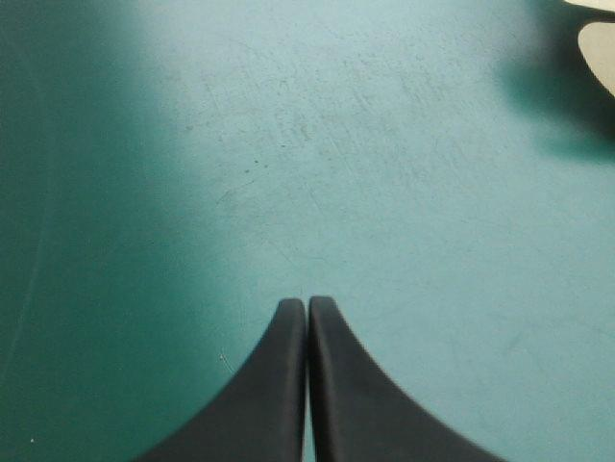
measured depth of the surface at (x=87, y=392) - 0.29 meters.
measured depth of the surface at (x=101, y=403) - 0.28 meters.
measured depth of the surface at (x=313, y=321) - 0.10 meters.
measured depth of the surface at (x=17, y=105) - 0.45 meters.
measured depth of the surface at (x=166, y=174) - 0.40 meters.
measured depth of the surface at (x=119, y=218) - 0.37 meters.
